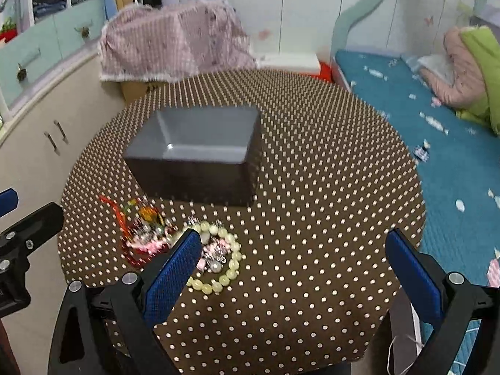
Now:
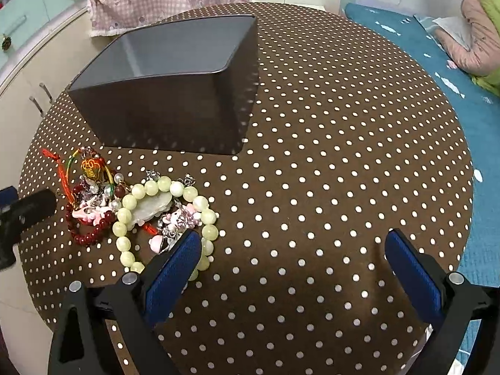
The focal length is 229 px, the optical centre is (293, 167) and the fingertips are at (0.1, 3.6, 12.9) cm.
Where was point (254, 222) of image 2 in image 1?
[263, 250]
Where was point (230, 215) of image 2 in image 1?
[248, 245]
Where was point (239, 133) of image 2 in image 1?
[252, 193]
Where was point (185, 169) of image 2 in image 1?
[216, 216]
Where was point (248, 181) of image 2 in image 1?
[258, 224]
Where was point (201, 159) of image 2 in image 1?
[226, 210]
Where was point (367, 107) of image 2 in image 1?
[348, 164]
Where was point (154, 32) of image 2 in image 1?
[183, 114]
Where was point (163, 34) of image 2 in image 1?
[190, 117]
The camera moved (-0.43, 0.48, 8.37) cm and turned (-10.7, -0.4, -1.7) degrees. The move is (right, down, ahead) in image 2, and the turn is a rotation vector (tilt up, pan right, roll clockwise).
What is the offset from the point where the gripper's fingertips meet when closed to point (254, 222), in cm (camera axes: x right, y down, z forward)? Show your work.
Match in image 1: (263, 250)
Lens distortion: too large to triangulate
Depth by eye ~ 13.4 cm
Right of the camera = (x - centre x) * depth / focal length = (254 - 293) * 13.4 / 229 = -2.3 cm
Down from the camera = (y - centre y) * depth / focal length = (222 - 167) * 13.4 / 229 = 3.2 cm
Offset = (right, down, depth) - fingertips = (-2.3, 3.2, 13.4) - (0.1, 3.6, 12.9) = (-2.4, -0.4, 0.5) cm
Between the fingers? maybe
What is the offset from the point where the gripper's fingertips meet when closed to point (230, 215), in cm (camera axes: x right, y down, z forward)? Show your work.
Match in image 1: (248, 245)
Lens distortion: small
Without the rotation = (248, 245) rotated by (10.7, 0.4, 1.7) degrees = (250, 198)
Shift in x = 250 - 230 = 20 px
Pixels from centre = 250 - 293 = -43 px
Depth = (focal length * move right - pixels from centre * move ahead) / shift = (229 * (-0.43) - (-43) * 8.37) / 20 = (-98.47 - (-359.91)) / 20 = 261.44 / 20 = 13.1 cm
Right of the camera ~ -3.8 cm
Down from the camera ~ 2.9 cm
Offset = (right, down, depth) - fingertips = (-3.8, 2.9, 13.1) - (0.1, 3.6, 12.9) = (-3.9, -0.7, 0.2) cm
Between the fingers? maybe
